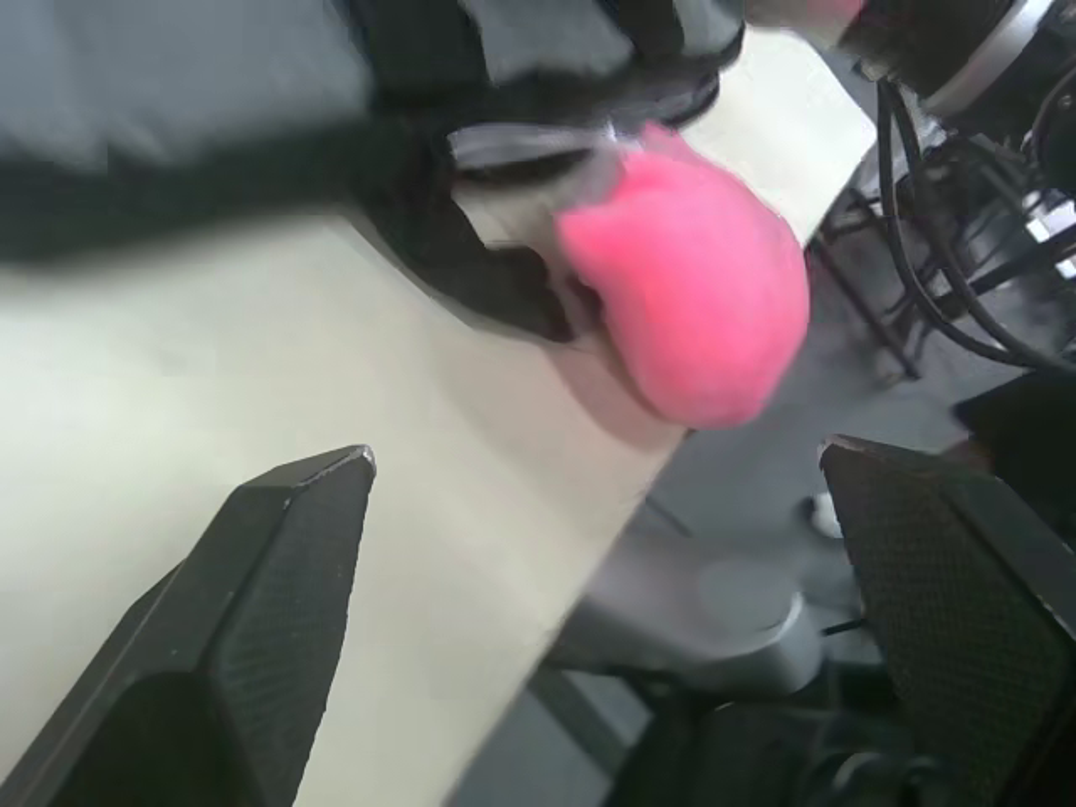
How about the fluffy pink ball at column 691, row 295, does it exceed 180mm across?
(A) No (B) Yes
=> (A)
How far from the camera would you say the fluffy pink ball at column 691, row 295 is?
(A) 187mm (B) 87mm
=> (A)
